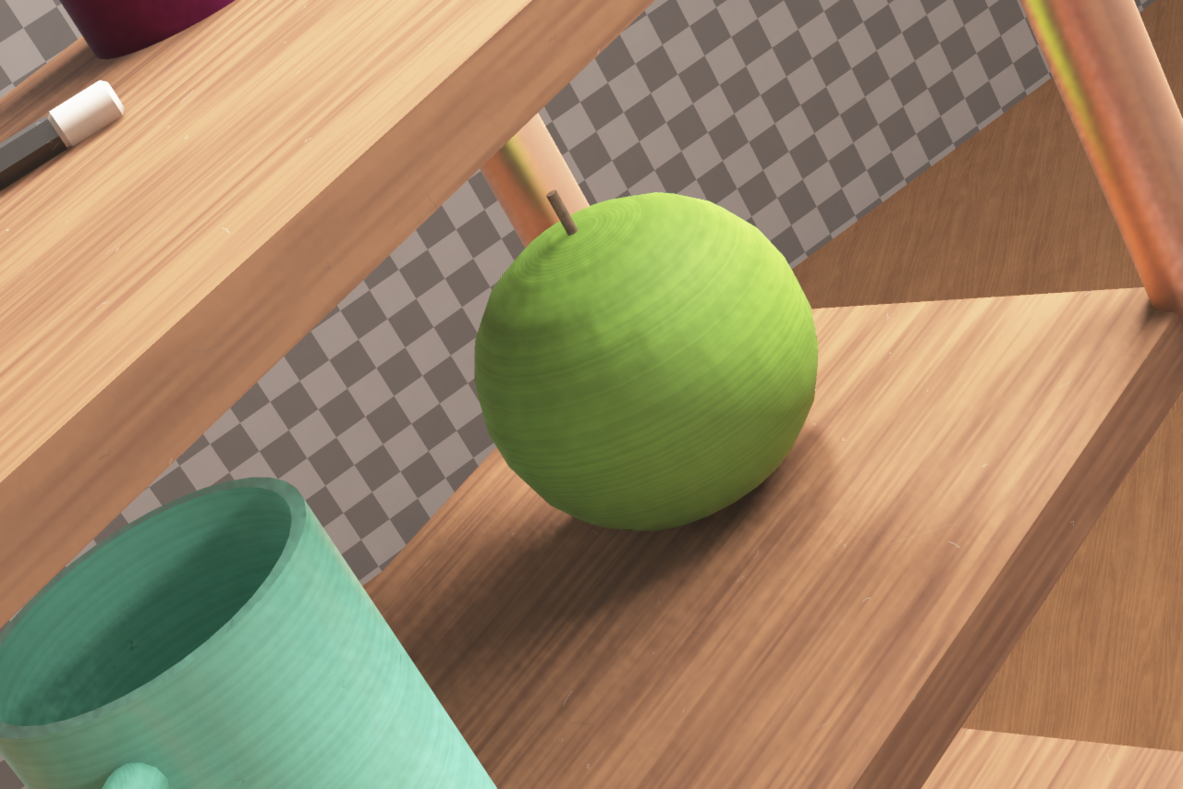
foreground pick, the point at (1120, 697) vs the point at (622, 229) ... the point at (622, 229)
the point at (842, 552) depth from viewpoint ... 17.8 in
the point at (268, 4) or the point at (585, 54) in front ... the point at (585, 54)
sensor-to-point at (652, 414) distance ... 17.7 in
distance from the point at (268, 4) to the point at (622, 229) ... 3.5 in
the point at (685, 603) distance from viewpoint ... 18.3 in
